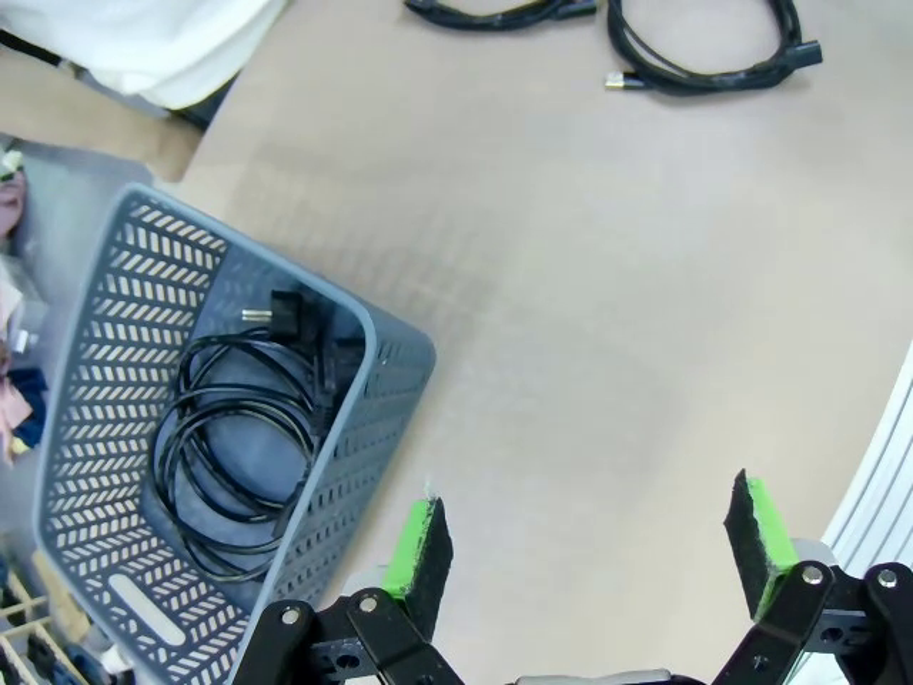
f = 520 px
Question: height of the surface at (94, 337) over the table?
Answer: roughly 4.2in

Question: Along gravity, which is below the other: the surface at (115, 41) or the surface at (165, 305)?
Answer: the surface at (165, 305)

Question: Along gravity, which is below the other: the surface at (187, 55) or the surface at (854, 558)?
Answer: the surface at (854, 558)

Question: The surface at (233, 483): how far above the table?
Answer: roughly 0.7in

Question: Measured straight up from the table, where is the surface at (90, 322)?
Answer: roughly 4.5in

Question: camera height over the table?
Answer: roughly 13.3in

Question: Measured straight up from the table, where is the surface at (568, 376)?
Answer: roughly 0.0in

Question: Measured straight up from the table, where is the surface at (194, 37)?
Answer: roughly 1.4in

